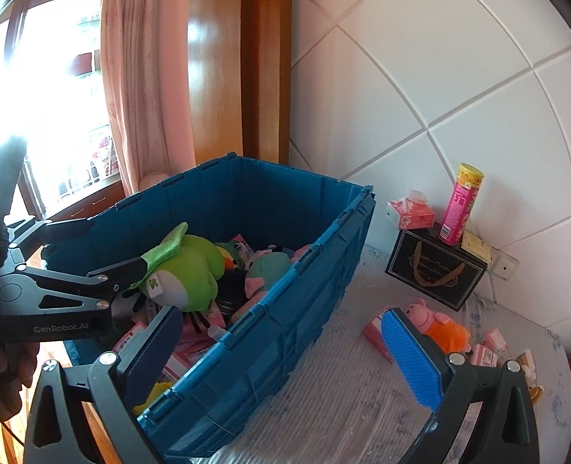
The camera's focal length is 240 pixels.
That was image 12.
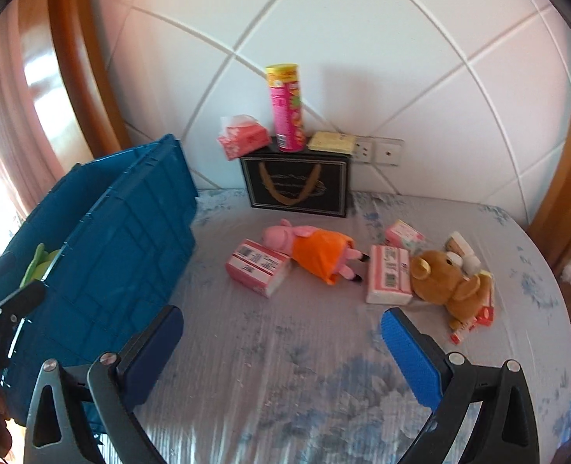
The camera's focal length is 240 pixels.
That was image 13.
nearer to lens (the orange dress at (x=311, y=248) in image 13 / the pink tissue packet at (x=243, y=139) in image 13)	orange dress
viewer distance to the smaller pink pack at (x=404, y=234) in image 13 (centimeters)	50.6
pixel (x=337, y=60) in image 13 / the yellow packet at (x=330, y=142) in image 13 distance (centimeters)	21.8
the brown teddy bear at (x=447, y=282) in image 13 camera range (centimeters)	35.1
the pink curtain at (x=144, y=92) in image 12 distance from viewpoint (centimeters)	106.9
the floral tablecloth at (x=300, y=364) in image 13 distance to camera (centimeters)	38.1
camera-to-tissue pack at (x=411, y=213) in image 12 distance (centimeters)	55.6
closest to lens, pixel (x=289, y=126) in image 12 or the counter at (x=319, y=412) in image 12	counter at (x=319, y=412) in image 12
